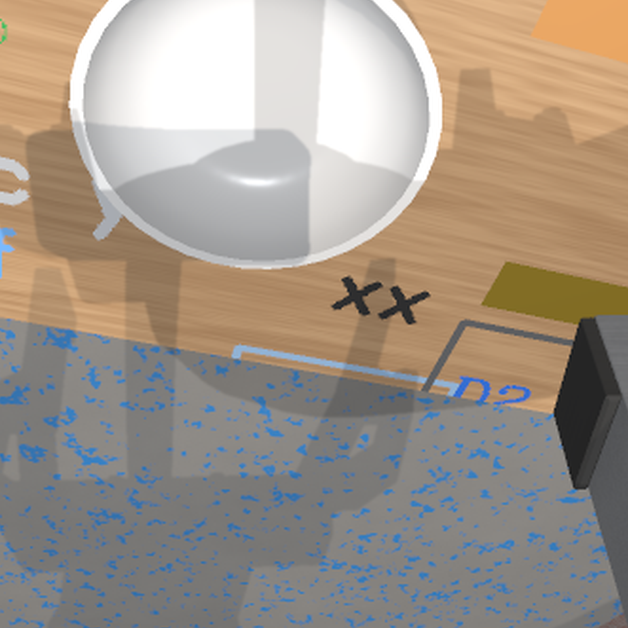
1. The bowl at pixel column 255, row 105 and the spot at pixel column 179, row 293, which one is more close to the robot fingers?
The bowl.
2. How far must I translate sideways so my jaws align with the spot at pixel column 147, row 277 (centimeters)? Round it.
4 centimetres to the left.
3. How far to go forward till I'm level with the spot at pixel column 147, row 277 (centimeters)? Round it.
11 centimetres.
